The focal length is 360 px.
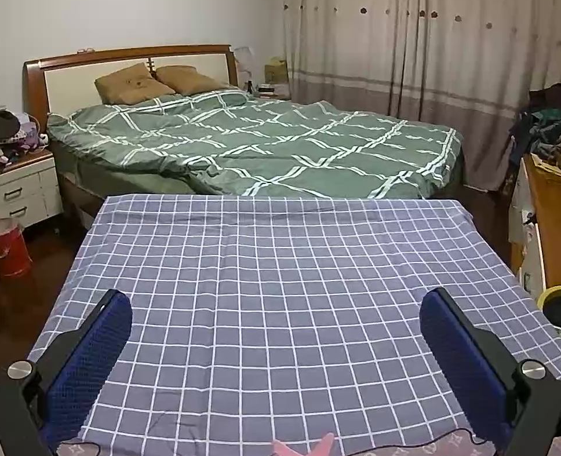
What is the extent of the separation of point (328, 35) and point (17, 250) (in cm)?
317.6

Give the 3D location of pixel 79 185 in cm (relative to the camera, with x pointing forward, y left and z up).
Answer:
(166.5, 106.4, 20.6)

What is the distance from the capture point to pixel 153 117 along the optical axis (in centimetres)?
196.9

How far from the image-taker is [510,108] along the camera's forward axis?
8.061 ft

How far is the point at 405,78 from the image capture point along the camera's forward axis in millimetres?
2894

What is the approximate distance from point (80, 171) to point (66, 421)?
184.5cm

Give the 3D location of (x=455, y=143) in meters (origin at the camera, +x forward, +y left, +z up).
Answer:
(1.967, -1.080, 0.500)

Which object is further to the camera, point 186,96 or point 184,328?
point 186,96

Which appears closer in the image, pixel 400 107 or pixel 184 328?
pixel 184 328

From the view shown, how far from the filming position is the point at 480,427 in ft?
0.226

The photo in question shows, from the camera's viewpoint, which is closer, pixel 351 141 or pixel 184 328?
pixel 184 328

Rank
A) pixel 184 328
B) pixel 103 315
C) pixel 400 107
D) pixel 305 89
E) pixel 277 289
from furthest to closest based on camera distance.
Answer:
pixel 305 89
pixel 400 107
pixel 277 289
pixel 184 328
pixel 103 315

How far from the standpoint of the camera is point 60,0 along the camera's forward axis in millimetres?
1645

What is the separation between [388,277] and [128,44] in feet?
8.509

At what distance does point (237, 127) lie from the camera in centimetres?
192.4

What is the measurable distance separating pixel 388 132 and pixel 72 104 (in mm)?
2036

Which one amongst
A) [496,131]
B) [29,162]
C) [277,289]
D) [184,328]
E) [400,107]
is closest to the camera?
[184,328]

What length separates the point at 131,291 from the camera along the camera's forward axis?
1.366 feet

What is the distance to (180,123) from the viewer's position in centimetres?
194.4

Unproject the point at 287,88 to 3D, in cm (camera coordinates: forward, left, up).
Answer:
(351.7, -7.5, 144.7)

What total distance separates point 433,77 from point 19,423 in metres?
3.338

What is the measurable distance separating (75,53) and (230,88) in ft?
4.302

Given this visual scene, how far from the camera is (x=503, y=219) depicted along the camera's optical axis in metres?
2.322
